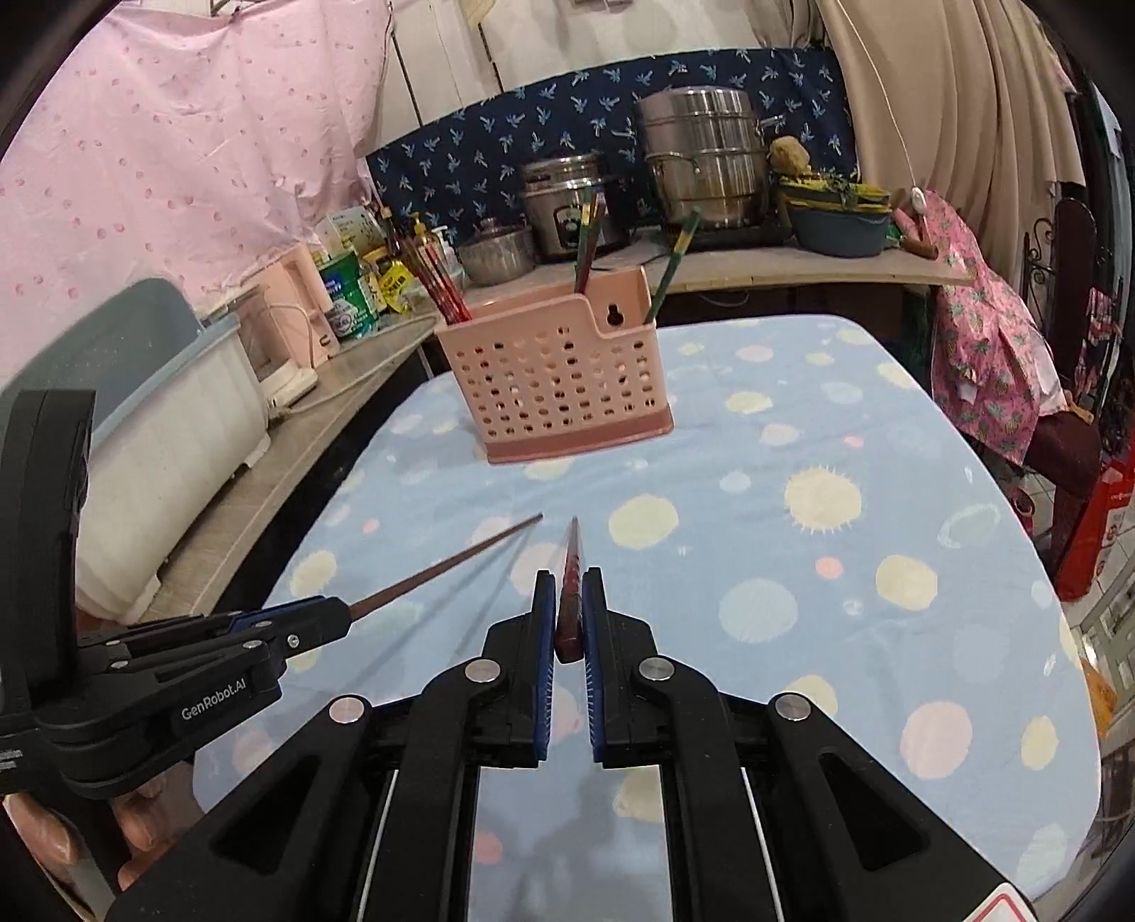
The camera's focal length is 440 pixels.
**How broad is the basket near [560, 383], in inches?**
Approx. 7.1 in.

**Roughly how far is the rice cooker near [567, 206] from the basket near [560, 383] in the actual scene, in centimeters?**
Approx. 71.8 cm.

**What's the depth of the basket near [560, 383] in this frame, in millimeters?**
Approx. 372 mm.

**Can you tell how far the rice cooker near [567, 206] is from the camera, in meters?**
Approx. 0.858 m.

